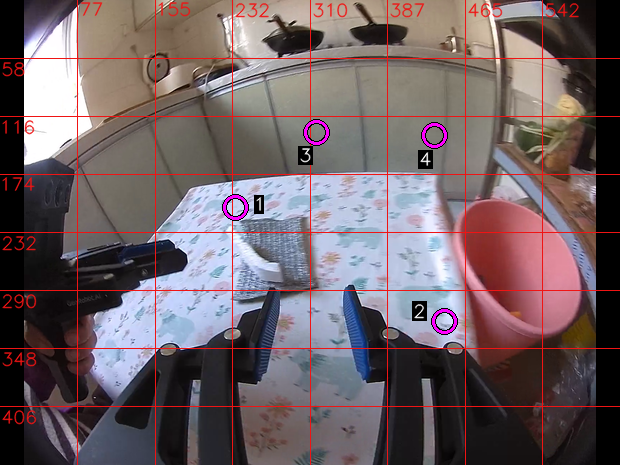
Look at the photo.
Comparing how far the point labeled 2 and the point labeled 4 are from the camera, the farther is the point labeled 4.
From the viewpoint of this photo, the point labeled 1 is 38 cm away.
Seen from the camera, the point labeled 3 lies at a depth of 94 cm.
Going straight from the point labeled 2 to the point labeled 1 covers 36 cm.
